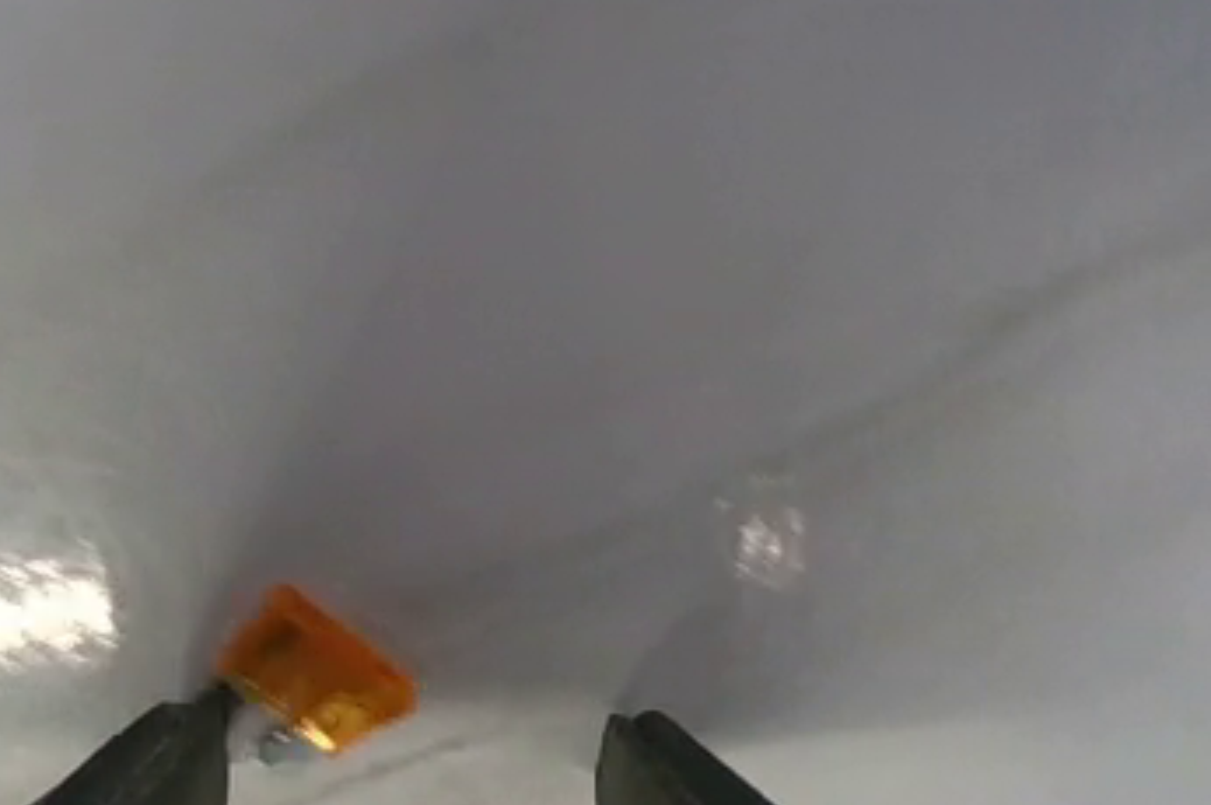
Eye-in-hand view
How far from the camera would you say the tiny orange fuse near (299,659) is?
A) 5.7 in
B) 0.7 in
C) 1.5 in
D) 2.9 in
A
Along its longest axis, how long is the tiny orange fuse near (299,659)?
0.7 in.
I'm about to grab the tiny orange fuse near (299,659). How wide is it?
0.5 in.
